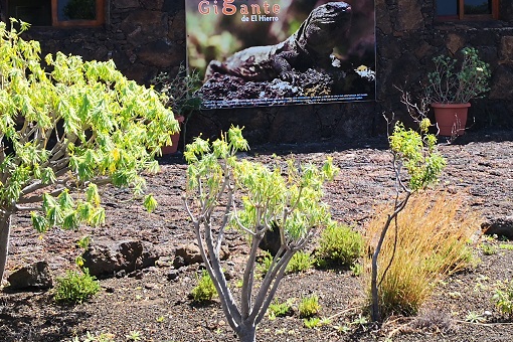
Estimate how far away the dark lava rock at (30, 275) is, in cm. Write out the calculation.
Endpoints: (8, 276), (52, 276)
True size ≈ 26.7 cm
Size in pixels = 52 − 8 = 44 px
Focal length ≈ 900 px
Distance = focal length × true size / size in pixels = 900 × 26.7 / 44 = 546.1 cm
